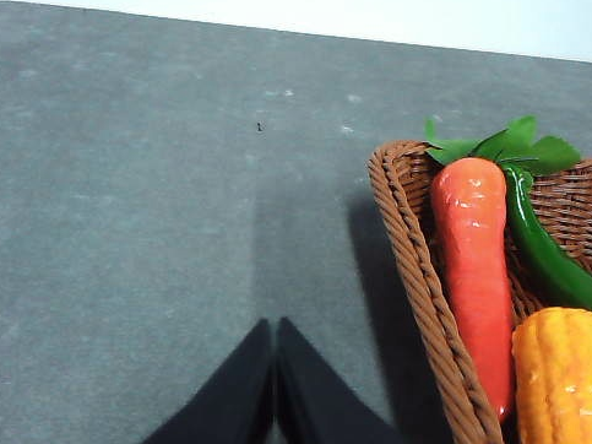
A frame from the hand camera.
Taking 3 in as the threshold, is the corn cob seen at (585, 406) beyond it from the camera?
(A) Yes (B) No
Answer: A
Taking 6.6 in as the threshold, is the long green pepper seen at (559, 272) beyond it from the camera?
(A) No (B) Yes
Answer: B
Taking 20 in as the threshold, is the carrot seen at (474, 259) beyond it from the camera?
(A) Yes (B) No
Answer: B
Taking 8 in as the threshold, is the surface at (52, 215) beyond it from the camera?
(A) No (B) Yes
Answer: B
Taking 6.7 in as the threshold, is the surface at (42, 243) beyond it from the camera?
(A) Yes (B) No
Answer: A
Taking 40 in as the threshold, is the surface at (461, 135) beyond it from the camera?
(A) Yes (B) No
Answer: B
